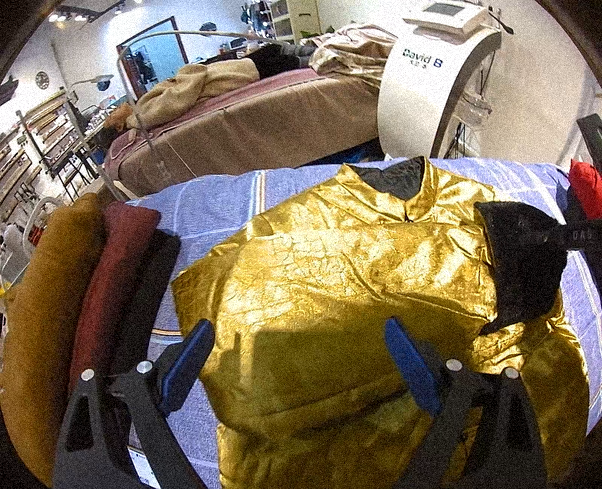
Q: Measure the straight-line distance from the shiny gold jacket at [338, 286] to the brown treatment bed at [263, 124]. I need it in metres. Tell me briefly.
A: Approximately 0.920 metres.
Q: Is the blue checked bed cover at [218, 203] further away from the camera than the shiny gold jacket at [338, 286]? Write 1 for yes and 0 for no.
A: 1
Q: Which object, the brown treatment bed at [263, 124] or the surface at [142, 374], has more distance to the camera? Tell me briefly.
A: The more distant is the brown treatment bed at [263, 124].
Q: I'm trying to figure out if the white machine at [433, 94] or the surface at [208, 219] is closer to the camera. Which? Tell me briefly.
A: The surface at [208, 219] is closer.
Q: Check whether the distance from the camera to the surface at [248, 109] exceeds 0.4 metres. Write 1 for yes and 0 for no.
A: 1
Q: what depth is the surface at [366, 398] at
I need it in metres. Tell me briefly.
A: Around 0.138 metres.
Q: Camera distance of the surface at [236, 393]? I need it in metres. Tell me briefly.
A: Close to 0.142 metres.
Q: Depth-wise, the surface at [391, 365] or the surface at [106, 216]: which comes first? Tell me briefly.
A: I'd say the surface at [391, 365].
